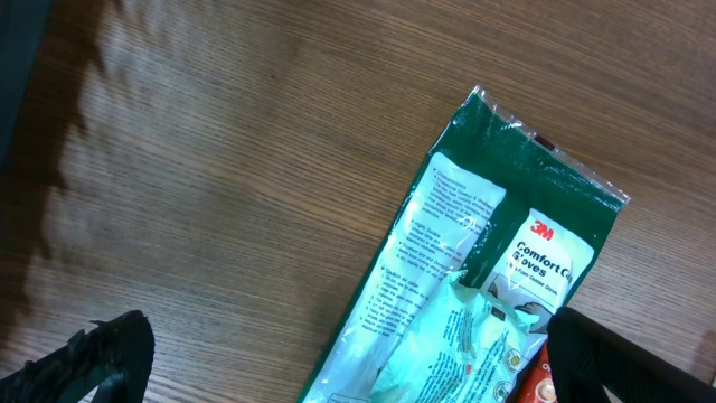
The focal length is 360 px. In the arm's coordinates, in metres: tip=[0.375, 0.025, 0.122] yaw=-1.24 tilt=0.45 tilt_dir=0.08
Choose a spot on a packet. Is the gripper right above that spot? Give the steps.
Packet: at (498, 183)
Where the gripper would land: (330, 250)
Gap right in the picture ≈ 0.104 m
Gap up in the picture ≈ 0.045 m
Picture right, in the arm's axes = (cos(yaw), sin(yaw)) = (cos(-1.24), sin(-1.24)) = (0.325, -0.946)
Picture up, in the arm's axes = (-sin(yaw), cos(yaw)) = (0.946, 0.325)
Move = gap right × picture right + gap up × picture up = 0.104 × (0.325, -0.946) + 0.045 × (0.946, 0.325) = (0.076, -0.084) m
Goal = tip + move = (0.375, 0.025) + (0.076, -0.084) = (0.451, -0.059) m
Length of the move = √(0.076² + (-0.084)²) = 0.113 m
Lined up (within 0.02 m)? 0.113 ≥ 0.02, so no
